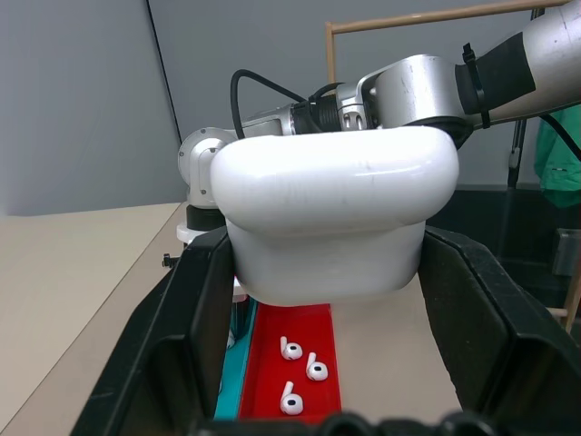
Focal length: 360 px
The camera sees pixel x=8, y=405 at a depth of 11.9 inches.
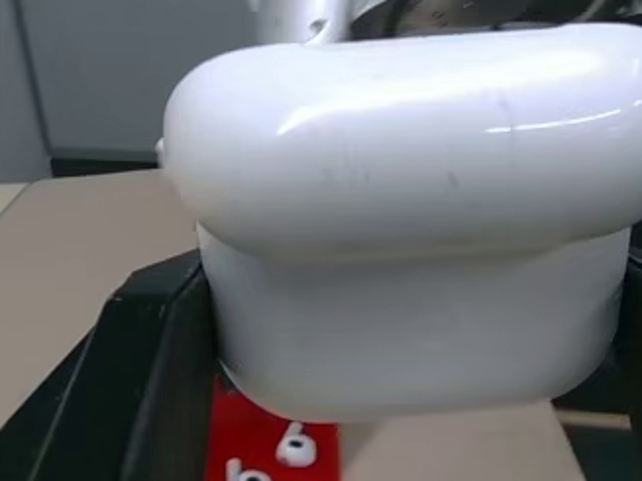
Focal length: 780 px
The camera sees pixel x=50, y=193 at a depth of 25.0 inches.
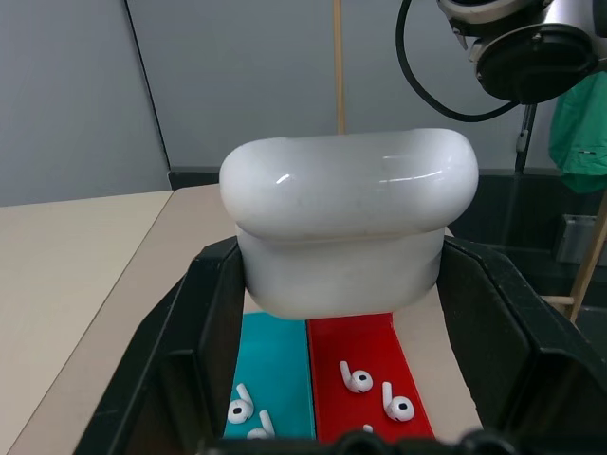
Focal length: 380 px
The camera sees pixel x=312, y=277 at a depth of 3.4 inches.
